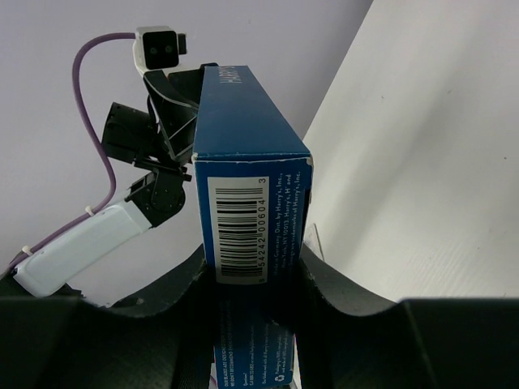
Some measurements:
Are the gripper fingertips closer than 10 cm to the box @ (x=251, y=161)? Yes
